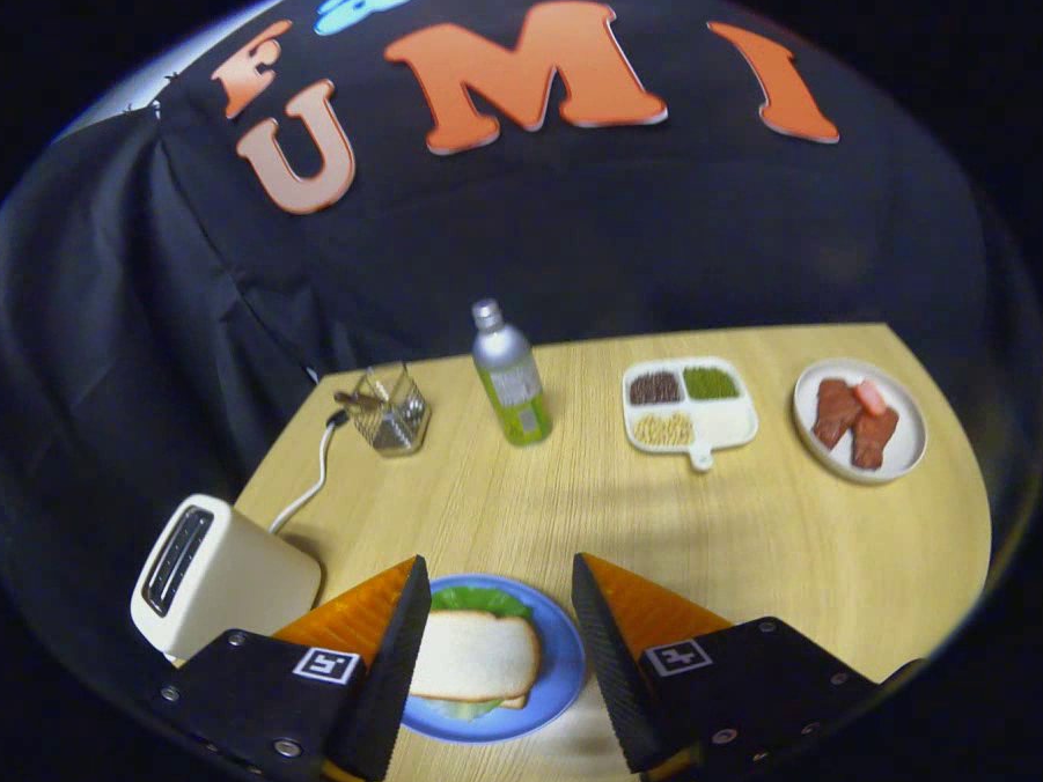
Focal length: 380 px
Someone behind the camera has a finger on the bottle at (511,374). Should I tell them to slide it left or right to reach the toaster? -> left
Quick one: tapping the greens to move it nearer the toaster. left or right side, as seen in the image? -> right
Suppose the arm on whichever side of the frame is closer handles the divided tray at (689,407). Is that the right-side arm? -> yes
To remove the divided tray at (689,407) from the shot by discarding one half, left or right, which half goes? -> right
